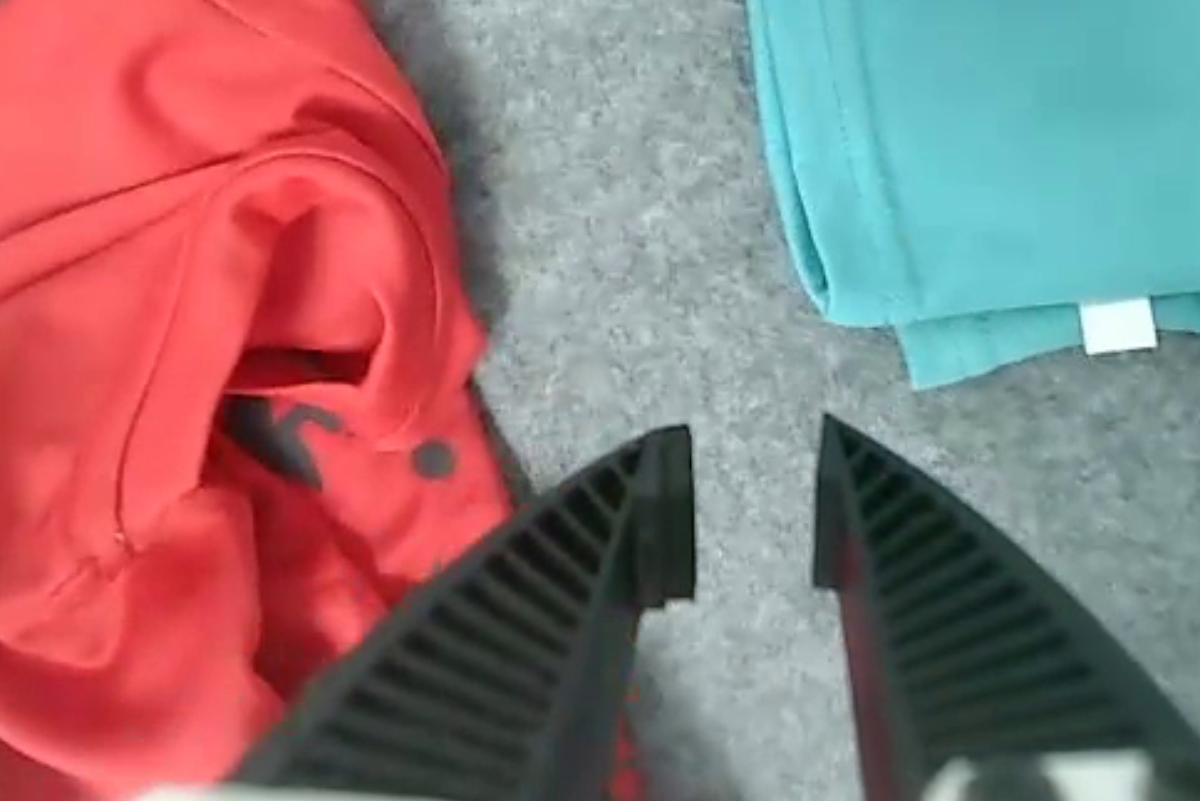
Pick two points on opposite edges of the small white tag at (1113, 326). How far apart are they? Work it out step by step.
Real size ≈ 1.4 cm
Endpoints: (1083, 330), (1154, 322)
Size in pixels = √((1154 − 1083)² + (330 − 322)²) = 71 px
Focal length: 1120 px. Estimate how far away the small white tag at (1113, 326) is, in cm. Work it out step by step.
Distance from the camera = focal length × real size / size in pixels = 1120 × 1.4 / 71 = 22.1 cm
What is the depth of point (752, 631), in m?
0.25
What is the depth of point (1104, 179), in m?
0.23
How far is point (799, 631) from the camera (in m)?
0.25
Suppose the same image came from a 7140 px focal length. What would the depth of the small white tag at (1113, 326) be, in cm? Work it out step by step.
Distance from the camera = focal length × real size / size in pixels = 7140 × 1.4 / 71 = 140.8 cm
